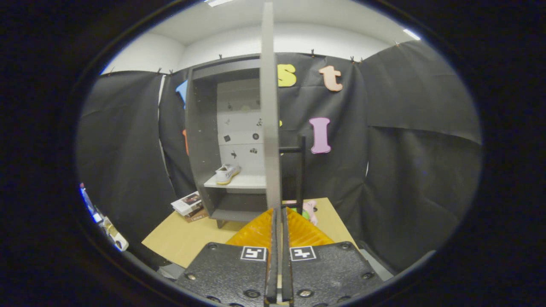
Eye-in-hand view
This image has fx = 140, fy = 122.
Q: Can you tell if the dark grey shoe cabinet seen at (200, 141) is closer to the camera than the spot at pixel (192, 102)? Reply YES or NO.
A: NO.
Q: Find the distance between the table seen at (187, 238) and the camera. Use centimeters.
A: 47.9
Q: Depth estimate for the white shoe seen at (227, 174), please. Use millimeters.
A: 594
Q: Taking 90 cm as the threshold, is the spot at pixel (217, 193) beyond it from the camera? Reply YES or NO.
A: NO.
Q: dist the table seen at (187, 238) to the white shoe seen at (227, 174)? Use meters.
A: 0.515
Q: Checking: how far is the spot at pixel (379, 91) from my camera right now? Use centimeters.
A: 60.8
